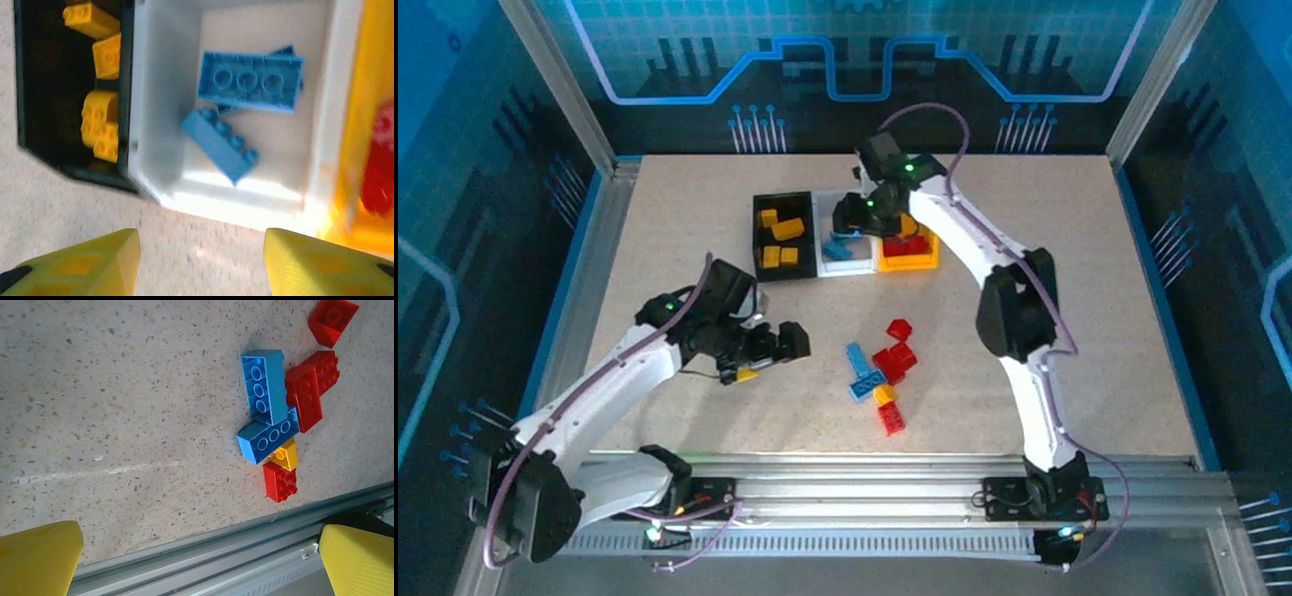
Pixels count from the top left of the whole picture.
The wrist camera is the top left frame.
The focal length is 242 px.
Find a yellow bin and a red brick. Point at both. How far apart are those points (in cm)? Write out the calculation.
Yellow bin: pixel (365, 74), depth: about 10.3 cm
Red brick: pixel (379, 166), depth: about 14.4 cm
Gap across the image: about 5.6 cm
Depth gap = 14.4 - 10.3 = 4.1 cm
Straight-line distance = sqrt(gap across the image^2 + depth gap^2) = sqrt(5.6^2 + 4.1^2) = 6.9 cm
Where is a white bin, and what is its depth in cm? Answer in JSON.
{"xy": [160, 92], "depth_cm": 16.6}
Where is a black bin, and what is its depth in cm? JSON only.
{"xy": [43, 123], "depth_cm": 21.8}
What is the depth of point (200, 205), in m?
0.18
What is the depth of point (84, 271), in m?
0.07
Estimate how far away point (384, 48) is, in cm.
10.1
